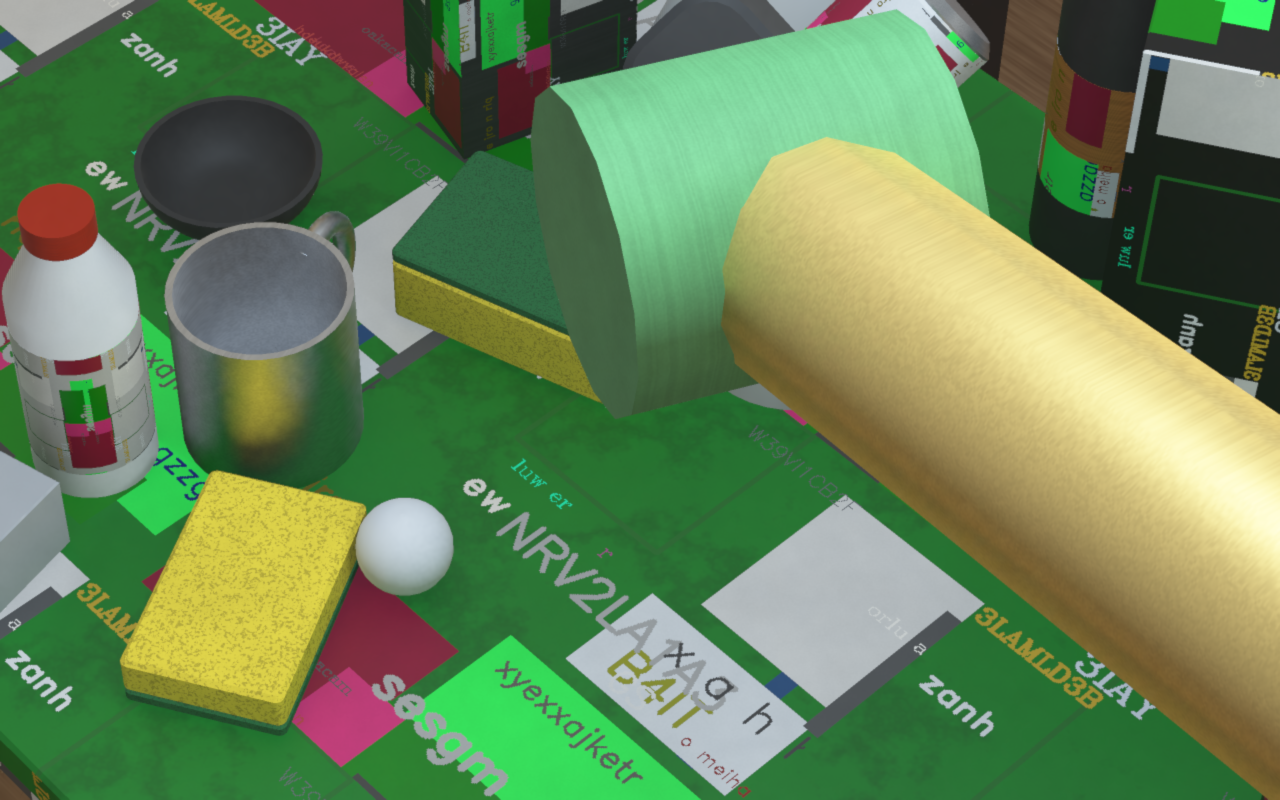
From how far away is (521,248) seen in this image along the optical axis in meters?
1.415

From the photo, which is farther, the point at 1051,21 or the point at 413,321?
the point at 1051,21

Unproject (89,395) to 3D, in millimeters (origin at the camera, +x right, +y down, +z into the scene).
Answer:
(-223, -2, 1325)

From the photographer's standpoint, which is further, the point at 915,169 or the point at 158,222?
the point at 158,222

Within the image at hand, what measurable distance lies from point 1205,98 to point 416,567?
14.59 inches

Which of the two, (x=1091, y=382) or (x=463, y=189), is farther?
(x=463, y=189)

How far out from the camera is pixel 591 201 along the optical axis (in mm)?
917

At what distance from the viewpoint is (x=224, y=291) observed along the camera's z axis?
1383 mm

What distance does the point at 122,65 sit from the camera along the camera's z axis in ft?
5.075

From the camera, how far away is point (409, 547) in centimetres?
131.3

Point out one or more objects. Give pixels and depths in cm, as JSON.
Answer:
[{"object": "bottle", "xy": [78, 348], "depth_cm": 130.3}, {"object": "ball", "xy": [404, 546], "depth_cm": 131.2}]

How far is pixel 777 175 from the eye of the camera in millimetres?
903

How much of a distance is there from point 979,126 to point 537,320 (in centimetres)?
26.2

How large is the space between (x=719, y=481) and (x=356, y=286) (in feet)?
0.637

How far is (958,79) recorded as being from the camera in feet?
3.850

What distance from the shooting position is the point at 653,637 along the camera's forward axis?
1.329 m

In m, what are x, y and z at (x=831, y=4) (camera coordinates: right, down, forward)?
(0.069, -0.143, 1.184)

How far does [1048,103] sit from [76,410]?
438 millimetres
